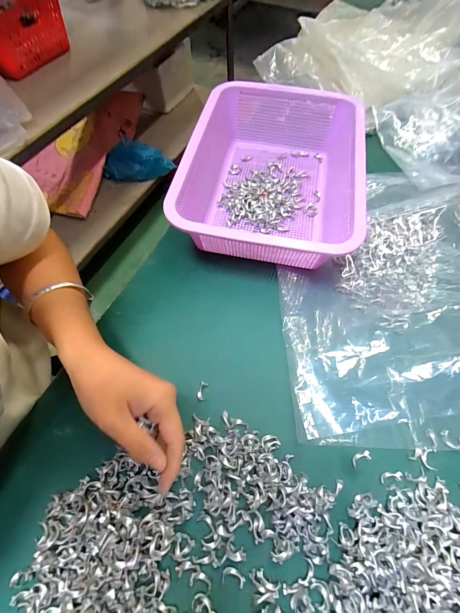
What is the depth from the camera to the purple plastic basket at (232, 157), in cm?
39.3
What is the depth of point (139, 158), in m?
1.11
